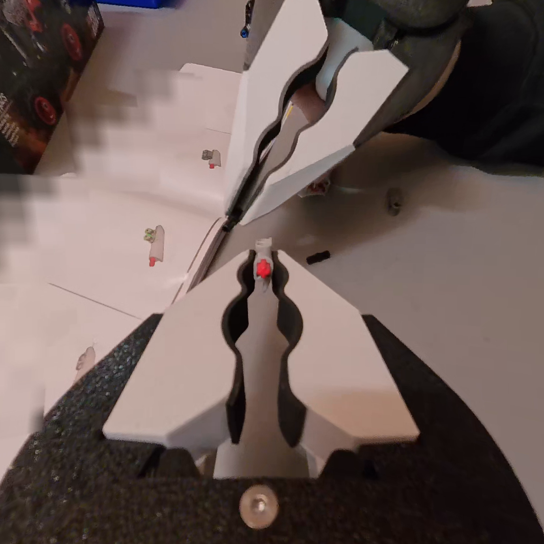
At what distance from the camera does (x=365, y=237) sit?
0.766ft

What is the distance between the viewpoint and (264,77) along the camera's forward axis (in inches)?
5.87

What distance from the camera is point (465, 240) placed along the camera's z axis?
0.770 feet

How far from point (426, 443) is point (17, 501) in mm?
75

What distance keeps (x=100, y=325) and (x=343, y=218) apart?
7.13 inches

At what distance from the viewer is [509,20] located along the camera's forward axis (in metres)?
0.215

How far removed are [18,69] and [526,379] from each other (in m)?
0.406

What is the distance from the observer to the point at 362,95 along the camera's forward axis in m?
0.151

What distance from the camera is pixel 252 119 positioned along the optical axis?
15.0 cm

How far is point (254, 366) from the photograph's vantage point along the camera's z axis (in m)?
0.181

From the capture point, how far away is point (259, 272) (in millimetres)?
127

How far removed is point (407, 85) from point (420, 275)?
116 mm

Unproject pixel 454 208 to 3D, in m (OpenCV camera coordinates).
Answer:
(0.139, -0.048, 0.252)

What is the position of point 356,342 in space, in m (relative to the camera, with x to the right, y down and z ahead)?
(0.023, 0.020, 0.086)

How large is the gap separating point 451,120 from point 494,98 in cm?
2.6

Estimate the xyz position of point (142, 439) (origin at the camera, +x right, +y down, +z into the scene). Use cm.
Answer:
(-2.6, 3.4, 6.1)

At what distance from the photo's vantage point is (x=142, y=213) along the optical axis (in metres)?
0.216

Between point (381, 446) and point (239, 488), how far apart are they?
29 millimetres
